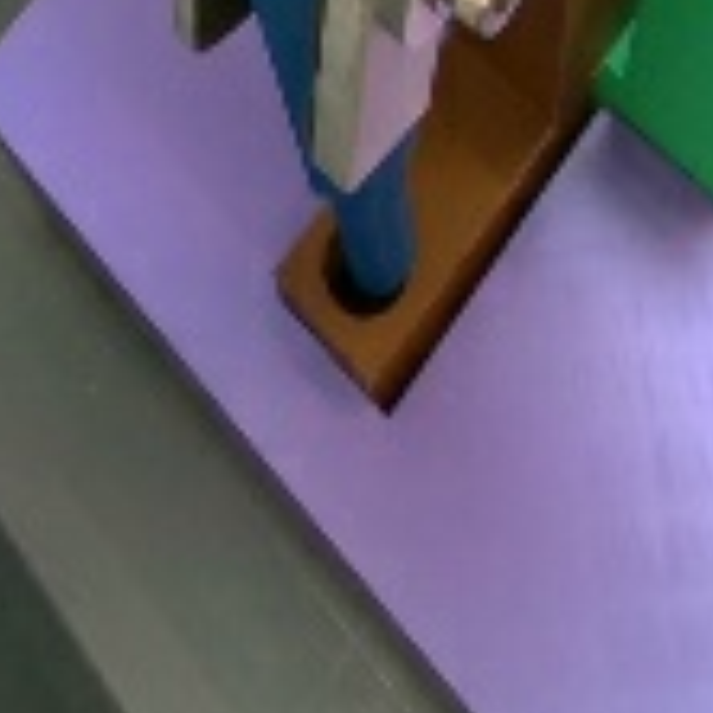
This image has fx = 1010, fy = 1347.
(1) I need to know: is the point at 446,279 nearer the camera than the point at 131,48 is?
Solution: yep
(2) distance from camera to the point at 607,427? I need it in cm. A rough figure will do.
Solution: about 22 cm
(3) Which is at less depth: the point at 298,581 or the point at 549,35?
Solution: the point at 549,35
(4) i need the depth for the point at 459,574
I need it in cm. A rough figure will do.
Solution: about 21 cm
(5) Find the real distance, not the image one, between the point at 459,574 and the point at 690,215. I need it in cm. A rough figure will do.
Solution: about 8 cm
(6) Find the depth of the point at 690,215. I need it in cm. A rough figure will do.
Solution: about 23 cm
